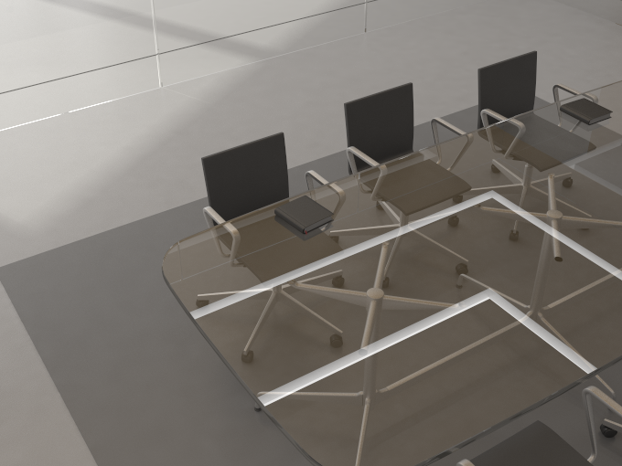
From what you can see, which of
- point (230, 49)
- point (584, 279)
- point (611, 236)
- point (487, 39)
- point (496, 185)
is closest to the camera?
point (584, 279)

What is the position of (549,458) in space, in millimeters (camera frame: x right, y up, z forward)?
(766, -725, 2699)

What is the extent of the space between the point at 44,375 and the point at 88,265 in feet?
2.55

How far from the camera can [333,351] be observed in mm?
2663

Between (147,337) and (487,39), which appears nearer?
(147,337)

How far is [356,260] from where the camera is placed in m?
3.05

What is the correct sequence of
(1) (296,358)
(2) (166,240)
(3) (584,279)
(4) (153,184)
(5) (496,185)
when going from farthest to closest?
(4) (153,184) → (2) (166,240) → (5) (496,185) → (3) (584,279) → (1) (296,358)

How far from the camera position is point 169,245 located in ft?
14.2

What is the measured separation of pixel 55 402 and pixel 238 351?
119cm

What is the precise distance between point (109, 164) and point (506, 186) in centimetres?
261

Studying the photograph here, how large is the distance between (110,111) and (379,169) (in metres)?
2.70

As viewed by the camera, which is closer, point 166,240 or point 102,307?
point 102,307

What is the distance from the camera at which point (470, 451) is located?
10.7 feet

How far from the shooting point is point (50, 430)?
3.30 metres

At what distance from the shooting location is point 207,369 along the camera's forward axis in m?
3.59

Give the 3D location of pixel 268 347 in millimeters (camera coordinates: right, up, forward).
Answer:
(-140, -375, 2671)

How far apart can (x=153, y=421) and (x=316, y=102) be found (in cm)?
300

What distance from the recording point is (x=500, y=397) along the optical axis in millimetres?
2509

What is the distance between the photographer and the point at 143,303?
394 centimetres

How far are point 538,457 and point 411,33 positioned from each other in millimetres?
4715

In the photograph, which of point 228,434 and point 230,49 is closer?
point 228,434

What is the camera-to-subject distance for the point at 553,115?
400 centimetres

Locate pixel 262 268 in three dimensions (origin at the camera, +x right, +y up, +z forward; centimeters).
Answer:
(-18, -13, 301)
